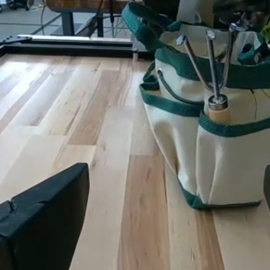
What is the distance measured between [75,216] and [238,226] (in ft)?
0.817

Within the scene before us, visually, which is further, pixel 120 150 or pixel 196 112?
pixel 120 150

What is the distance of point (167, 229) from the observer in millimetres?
295

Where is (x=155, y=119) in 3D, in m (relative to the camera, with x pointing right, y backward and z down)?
(0.021, -0.297, -0.016)

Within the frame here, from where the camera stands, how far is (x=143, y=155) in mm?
402

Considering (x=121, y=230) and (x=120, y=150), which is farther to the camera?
(x=120, y=150)

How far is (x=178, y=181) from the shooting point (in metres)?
0.355

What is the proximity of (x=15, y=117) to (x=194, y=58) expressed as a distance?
35.2 centimetres

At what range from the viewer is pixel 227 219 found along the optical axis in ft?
0.998

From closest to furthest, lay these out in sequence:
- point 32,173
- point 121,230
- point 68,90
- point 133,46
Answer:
1. point 121,230
2. point 32,173
3. point 68,90
4. point 133,46

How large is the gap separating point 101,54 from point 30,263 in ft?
2.450

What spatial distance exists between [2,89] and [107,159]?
0.311 meters

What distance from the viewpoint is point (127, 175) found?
1.201 feet

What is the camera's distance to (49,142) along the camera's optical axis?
42.9 cm

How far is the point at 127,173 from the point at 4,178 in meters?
0.145

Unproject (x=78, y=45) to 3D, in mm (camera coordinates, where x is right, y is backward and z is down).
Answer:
(-146, -788, -235)

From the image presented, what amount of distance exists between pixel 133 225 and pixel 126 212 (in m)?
0.018

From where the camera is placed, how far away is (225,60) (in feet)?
0.744

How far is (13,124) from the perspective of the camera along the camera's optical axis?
0.472 metres

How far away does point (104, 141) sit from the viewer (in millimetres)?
431

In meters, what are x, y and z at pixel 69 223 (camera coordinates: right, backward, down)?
(-0.018, -0.086, 0.025)

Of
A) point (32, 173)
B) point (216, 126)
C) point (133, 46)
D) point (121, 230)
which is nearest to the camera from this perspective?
point (216, 126)

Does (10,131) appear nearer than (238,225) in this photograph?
No
